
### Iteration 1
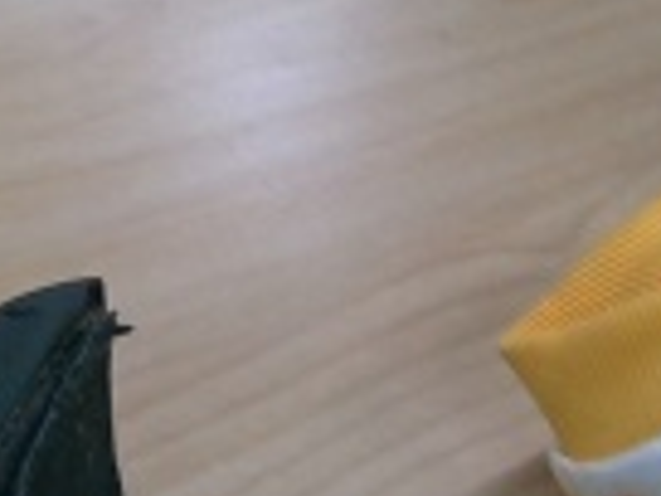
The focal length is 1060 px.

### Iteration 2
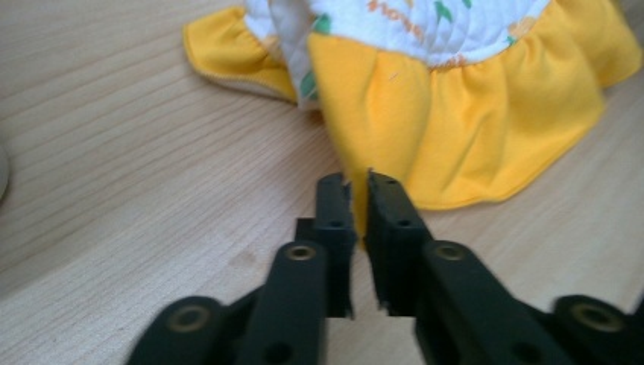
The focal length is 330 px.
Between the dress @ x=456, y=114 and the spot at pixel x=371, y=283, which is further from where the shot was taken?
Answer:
the dress @ x=456, y=114
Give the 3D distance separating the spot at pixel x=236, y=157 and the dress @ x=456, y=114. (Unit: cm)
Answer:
~11.2 cm
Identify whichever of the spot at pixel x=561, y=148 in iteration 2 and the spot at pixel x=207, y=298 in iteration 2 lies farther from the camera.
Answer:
the spot at pixel x=561, y=148 in iteration 2
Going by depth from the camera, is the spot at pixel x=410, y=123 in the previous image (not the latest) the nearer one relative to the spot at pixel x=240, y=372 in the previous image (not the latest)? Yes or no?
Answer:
no
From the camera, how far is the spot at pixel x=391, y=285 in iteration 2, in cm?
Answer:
~7.9 cm
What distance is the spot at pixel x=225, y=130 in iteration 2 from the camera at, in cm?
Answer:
~16.2 cm
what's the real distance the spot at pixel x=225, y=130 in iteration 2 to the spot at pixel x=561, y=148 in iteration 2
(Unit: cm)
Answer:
~18.8 cm
